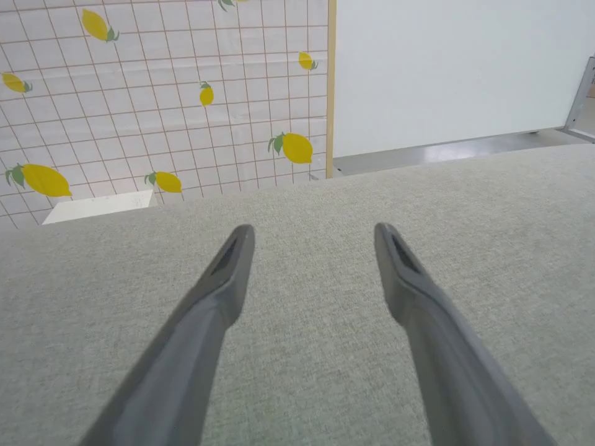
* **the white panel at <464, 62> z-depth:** 0.995m.
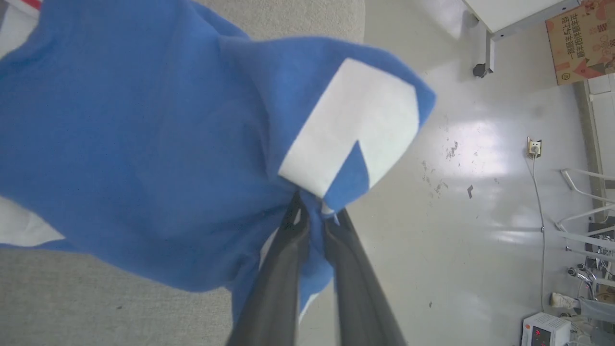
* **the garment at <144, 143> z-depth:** 0.106m.
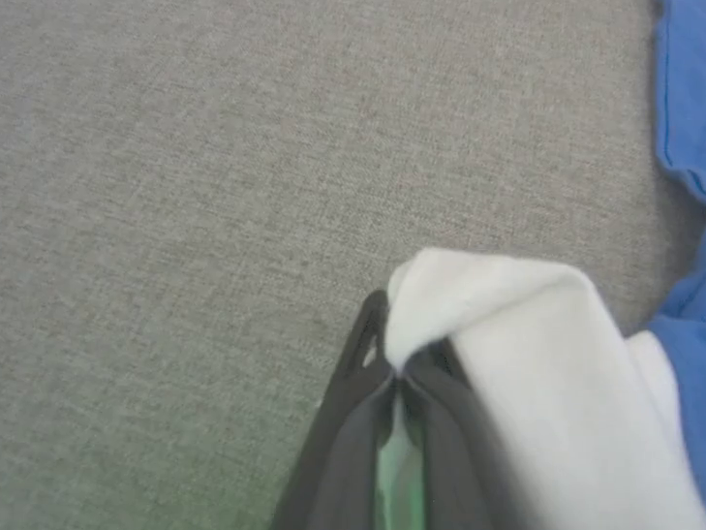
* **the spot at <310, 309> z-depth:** 0.116m.
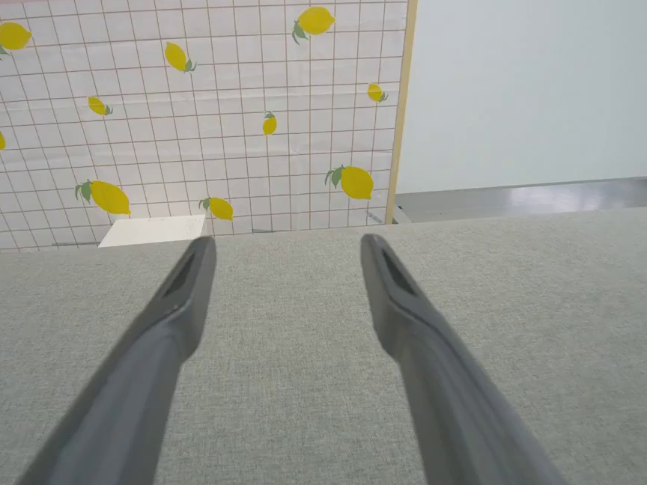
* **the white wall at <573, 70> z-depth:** 1.068m.
